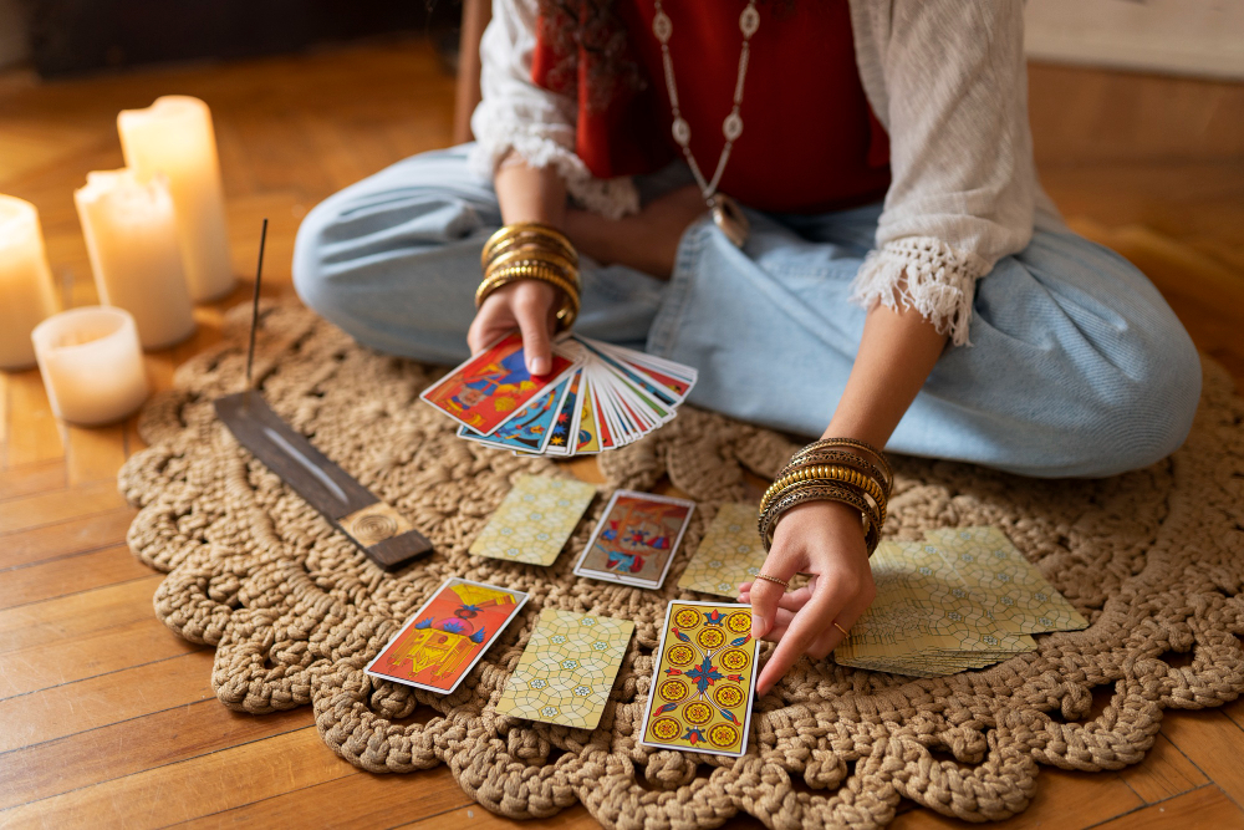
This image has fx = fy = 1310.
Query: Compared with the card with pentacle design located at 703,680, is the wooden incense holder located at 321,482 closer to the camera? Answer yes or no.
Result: no
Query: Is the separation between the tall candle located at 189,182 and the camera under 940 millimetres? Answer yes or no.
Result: no
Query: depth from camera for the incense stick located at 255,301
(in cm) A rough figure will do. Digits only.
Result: 106
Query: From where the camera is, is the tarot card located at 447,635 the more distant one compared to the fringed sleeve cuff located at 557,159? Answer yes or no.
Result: no
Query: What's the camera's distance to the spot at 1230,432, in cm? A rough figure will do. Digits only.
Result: 109
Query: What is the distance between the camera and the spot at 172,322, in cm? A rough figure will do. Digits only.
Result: 125
